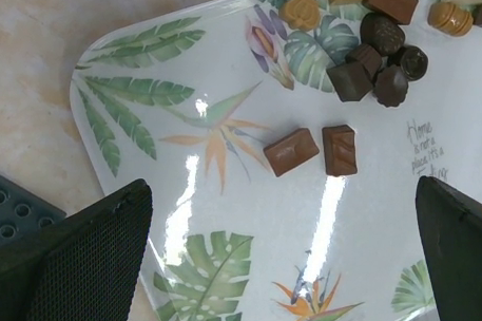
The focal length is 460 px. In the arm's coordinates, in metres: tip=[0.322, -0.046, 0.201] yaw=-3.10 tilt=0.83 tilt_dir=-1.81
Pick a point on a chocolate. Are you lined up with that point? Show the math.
Chocolate: at (293, 150)
Spot straight below the gripper: (209, 139)
Error right in the picture ≈ 0.056 m
Error up in the picture ≈ -0.007 m
Picture right, in the arm's axes = (cos(yaw), sin(yaw)) = (cos(-3.10), sin(-3.10)) = (-0.999, -0.042)
Picture up, in the arm's axes = (-sin(yaw), cos(yaw)) = (0.042, -0.999)
Move = error right × picture right + error up × picture up = 0.056 × (-0.999, -0.042) + (-0.007) × (0.042, -0.999) = (-0.056, 0.005) m
Target = tip + move = (0.322, -0.046) + (-0.056, 0.005) = (0.266, -0.041) m
Length of the move = √((-0.056)² + 0.005²) = 0.056 m
Lined up (within 0.02 m)? 0.056 ≥ 0.02, so no
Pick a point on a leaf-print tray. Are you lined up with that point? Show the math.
Leaf-print tray: at (284, 277)
Spot straight below the gripper: (209, 139)
Error right in the picture ≈ 0.056 m
Error up in the picture ≈ -0.107 m
Picture right, in the arm's axes = (cos(yaw), sin(yaw)) = (cos(-3.10), sin(-3.10)) = (-0.999, -0.042)
Picture up, in the arm's axes = (-sin(yaw), cos(yaw)) = (0.042, -0.999)
Move = error right × picture right + error up × picture up = 0.056 × (-0.999, -0.042) + (-0.107) × (0.042, -0.999) = (-0.060, 0.105) m
Target = tip + move = (0.322, -0.046) + (-0.060, 0.105) = (0.262, 0.059) m
Length of the move = √((-0.060)² + 0.105²) = 0.121 m
Lined up (within 0.02 m)? 0.121 ≥ 0.02, so no
